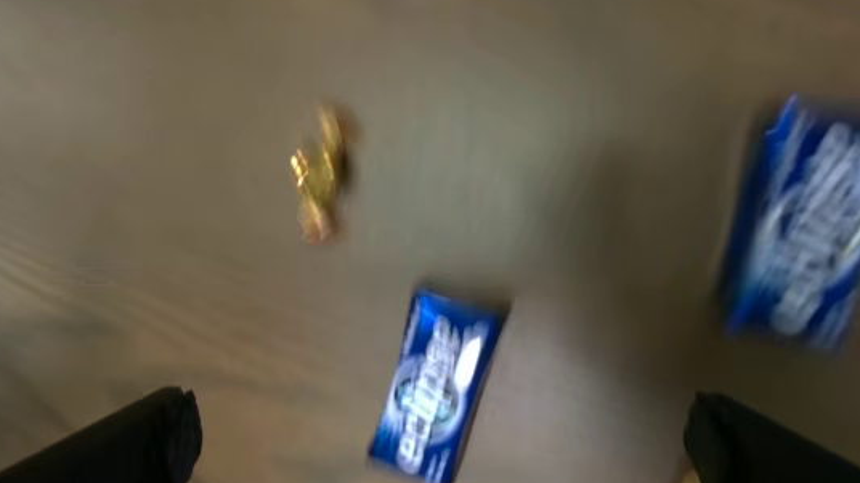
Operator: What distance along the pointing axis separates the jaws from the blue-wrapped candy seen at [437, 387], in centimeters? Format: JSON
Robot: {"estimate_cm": 7.7}
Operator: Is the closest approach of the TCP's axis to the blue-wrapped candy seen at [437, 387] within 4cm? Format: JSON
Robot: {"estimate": false}
